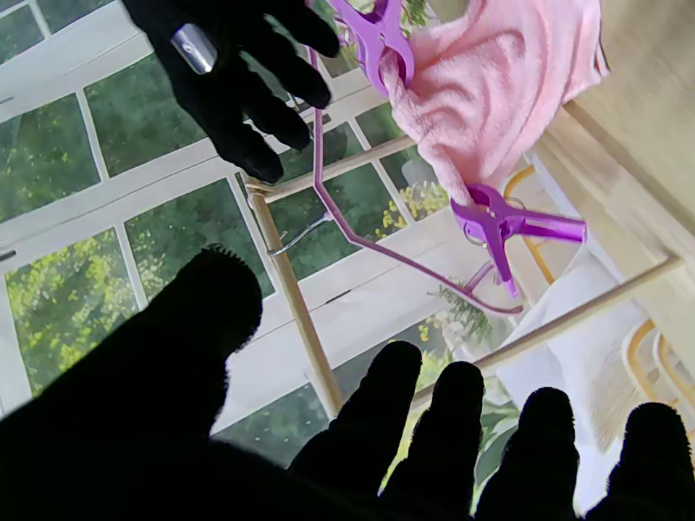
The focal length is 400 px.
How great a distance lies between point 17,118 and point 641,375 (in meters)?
1.26

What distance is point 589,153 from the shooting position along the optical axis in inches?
14.98

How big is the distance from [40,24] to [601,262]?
1.26 m

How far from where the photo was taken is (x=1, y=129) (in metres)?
0.89

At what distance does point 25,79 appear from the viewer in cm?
92.3

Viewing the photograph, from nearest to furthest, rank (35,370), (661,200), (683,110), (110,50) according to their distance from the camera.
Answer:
(683,110), (661,200), (35,370), (110,50)

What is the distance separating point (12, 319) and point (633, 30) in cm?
99.8

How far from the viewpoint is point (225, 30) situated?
223 millimetres

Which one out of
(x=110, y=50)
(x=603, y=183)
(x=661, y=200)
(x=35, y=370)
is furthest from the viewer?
(x=110, y=50)

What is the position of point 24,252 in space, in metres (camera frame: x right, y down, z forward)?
(-0.612, -0.015, 0.808)

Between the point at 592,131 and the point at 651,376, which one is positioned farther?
the point at 651,376

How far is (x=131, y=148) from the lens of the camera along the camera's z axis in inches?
33.34

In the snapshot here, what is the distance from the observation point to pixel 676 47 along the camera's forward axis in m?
0.24

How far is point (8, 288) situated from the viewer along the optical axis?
2.593ft

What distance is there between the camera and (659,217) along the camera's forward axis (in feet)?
1.08

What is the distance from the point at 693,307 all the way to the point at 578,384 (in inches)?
9.21

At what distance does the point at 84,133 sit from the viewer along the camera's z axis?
34.23 inches

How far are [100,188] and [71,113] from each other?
0.20 meters

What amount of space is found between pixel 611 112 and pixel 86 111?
38.43 inches

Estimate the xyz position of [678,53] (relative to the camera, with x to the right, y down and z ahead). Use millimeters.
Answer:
(222, -139, 243)

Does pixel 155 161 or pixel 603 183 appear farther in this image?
pixel 155 161

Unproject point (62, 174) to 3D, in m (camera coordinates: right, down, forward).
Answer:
(-0.571, -0.174, 0.848)

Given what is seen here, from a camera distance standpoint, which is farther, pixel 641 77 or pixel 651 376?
pixel 651 376
